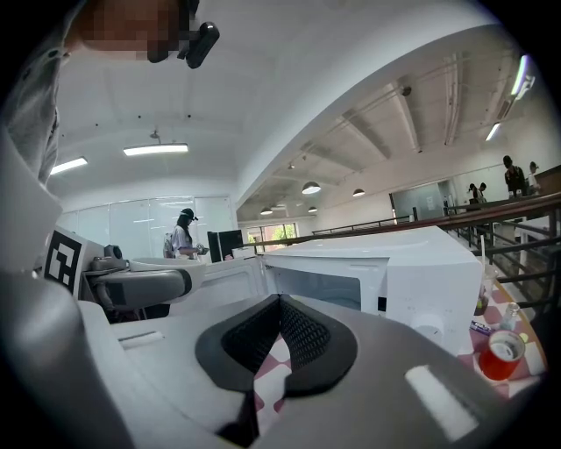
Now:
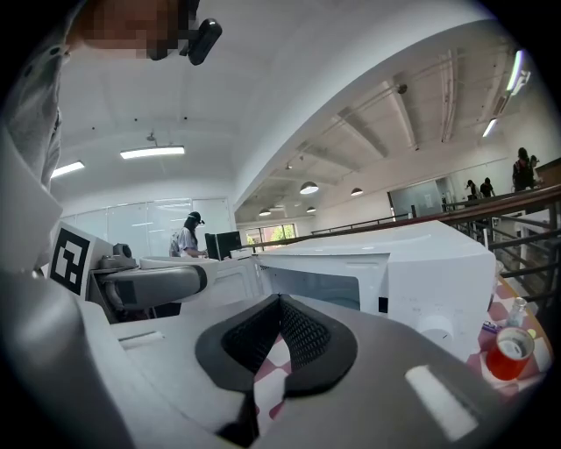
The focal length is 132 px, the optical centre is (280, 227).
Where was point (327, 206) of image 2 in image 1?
[329, 206]
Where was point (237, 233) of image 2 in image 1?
[238, 232]
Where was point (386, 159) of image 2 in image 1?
[388, 160]
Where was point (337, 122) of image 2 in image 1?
[341, 123]
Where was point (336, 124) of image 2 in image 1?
[339, 125]
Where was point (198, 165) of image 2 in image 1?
[201, 163]
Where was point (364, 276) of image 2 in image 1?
[365, 277]
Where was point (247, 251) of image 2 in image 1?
[249, 249]
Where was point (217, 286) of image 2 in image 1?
[220, 285]
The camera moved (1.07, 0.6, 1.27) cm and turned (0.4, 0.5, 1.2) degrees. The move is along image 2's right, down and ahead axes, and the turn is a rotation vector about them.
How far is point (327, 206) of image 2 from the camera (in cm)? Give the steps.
Same point in image 1: (329, 206)
Lens distortion: small
With the camera's turn undone = (329, 206) rotated by (-0.4, -0.5, -1.2) degrees = (327, 206)
Disparity in x = 327 - 327 = 0 px, too small to triangulate
Depth by eye: about 605.9 cm
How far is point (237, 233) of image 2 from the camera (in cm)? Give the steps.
Same point in image 1: (238, 232)
Lens distortion: small
With the camera's turn undone = (238, 232) rotated by (-0.4, -0.5, -1.2) degrees = (237, 234)
Disparity in y = 234 - 233 = 1 px, too small to triangulate
Depth by eye: about 197.5 cm
